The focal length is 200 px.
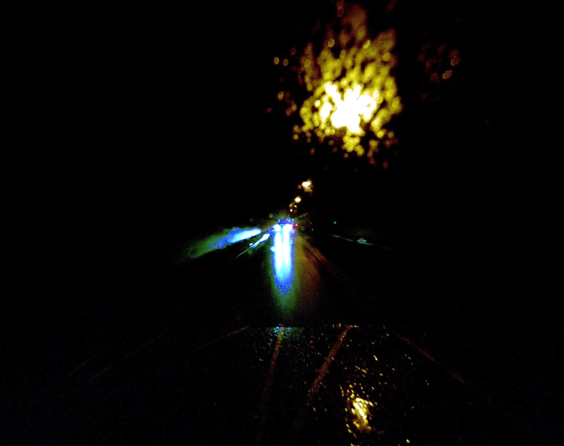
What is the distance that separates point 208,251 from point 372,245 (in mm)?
9375

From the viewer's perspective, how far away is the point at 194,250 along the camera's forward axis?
25.7ft

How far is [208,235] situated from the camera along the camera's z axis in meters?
9.48

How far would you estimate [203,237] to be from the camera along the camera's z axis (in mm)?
8816

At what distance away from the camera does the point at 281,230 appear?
34542 mm

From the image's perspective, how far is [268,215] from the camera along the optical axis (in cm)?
4255

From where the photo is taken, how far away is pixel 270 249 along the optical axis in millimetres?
12675

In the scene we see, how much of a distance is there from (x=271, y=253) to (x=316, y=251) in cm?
248

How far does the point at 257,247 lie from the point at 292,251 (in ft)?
11.6

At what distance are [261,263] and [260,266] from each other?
1.31 feet

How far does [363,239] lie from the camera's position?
15.4 metres

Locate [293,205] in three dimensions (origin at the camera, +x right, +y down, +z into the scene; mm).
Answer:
(2113, -3812, 38669)

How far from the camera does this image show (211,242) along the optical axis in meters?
9.79

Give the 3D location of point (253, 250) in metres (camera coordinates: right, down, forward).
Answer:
(-1.87, 1.58, 12.37)

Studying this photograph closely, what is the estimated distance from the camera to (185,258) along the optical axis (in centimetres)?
701

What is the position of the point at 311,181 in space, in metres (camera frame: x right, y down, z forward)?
(2.37, -3.63, 16.59)

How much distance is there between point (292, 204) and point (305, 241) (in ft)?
67.2
